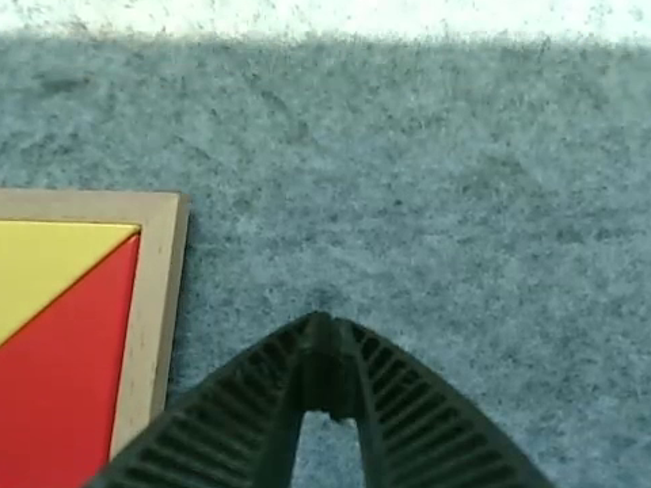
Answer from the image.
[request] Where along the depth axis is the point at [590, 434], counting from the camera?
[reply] 15.8 cm
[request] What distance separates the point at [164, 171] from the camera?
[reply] 18.7 cm
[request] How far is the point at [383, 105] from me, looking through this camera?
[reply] 18.3 cm
